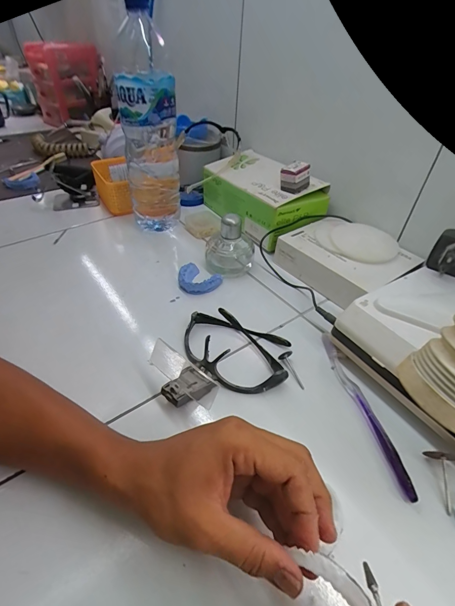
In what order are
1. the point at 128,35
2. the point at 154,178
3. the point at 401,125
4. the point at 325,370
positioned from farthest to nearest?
the point at 401,125, the point at 154,178, the point at 128,35, the point at 325,370

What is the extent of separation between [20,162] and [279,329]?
0.794 metres

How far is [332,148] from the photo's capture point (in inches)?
38.51

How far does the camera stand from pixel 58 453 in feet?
0.770

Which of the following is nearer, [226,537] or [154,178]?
[226,537]

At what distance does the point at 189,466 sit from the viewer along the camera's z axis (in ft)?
0.692

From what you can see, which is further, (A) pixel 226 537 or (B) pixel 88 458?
(B) pixel 88 458

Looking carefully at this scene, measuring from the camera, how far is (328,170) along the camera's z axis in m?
1.020

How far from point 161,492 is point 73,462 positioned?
75 millimetres

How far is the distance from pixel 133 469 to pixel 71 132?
1074 millimetres

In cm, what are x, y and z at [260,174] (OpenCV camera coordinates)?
(5.8, -22.5, 58.1)

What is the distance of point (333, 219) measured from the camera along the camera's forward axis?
1.773 feet

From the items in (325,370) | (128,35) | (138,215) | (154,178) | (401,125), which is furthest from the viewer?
(401,125)

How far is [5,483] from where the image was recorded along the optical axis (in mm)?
266

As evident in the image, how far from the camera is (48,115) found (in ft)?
3.609

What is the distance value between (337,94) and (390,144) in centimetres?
27.2

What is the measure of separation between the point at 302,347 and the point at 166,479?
23.9cm

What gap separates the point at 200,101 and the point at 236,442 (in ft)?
3.672

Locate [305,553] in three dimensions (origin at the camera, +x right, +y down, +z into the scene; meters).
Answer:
(0.047, 0.153, 0.197)

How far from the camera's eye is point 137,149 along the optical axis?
0.528m

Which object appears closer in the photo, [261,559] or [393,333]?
[261,559]

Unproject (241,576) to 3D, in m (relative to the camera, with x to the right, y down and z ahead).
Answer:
(0.010, 0.194, 0.226)

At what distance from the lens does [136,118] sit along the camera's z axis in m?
0.470
